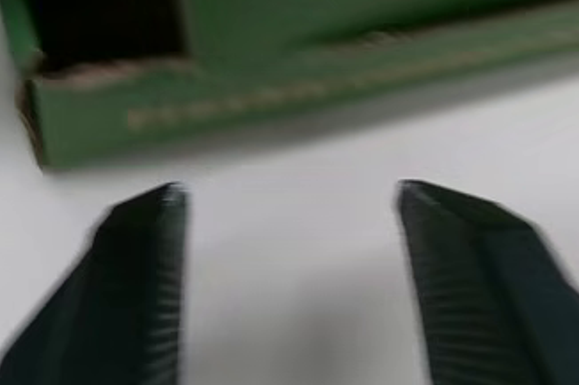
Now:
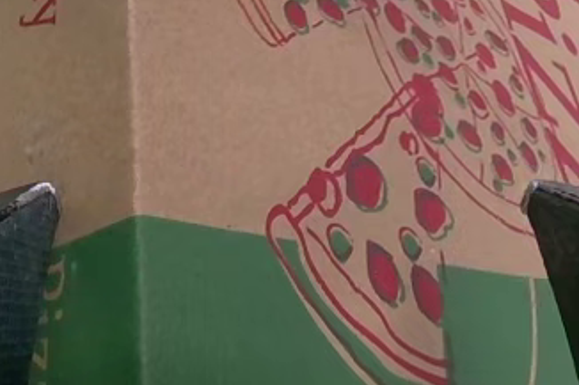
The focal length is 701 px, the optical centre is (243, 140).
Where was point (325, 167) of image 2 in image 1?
out of view
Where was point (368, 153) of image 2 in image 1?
out of view
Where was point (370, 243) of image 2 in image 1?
out of view
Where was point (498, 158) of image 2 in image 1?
out of view
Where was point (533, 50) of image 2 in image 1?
out of view
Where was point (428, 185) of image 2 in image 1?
out of view
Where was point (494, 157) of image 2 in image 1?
out of view
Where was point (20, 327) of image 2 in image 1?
on the gripper
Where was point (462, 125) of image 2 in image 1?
out of view
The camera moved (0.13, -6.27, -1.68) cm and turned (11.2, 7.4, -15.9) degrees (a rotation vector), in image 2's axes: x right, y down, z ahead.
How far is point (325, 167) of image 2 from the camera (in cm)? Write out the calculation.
Match in image 1: out of view, so can't triangulate
Depth ≈ 12.6 cm
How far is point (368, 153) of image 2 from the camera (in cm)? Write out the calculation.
Match in image 1: out of view, so can't triangulate
Depth ≈ 13.6 cm
